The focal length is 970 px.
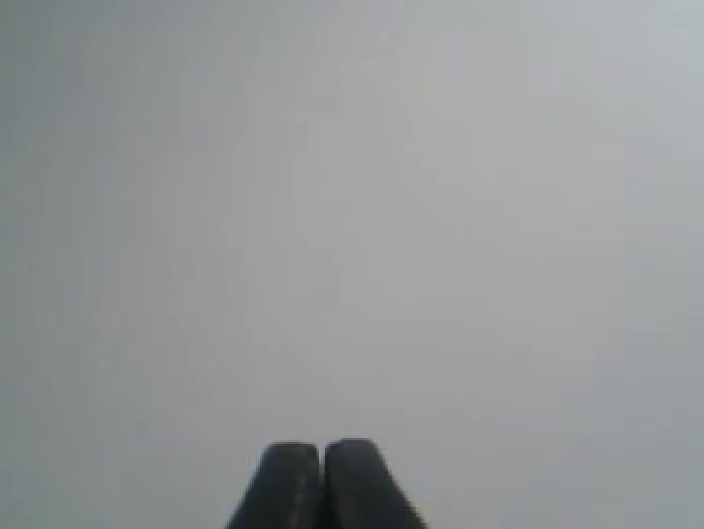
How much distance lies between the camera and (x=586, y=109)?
12.73 inches

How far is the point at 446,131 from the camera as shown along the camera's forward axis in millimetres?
323

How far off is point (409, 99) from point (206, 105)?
0.228 ft

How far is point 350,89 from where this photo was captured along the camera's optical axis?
330mm

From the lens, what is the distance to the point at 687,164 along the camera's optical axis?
316mm

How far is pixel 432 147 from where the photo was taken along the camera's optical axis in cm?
32.2

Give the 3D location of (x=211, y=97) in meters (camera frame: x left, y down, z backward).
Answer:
(0.048, -0.058, -0.332)

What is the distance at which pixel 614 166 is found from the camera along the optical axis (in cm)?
31.6

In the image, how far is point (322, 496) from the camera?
102mm

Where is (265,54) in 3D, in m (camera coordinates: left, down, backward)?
(0.030, -0.073, -0.336)

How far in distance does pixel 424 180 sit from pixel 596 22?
8.2cm

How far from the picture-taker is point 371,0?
13.45 inches

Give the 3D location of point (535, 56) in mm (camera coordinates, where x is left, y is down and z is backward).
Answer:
(-62, -70, -331)

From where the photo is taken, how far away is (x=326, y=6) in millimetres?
342
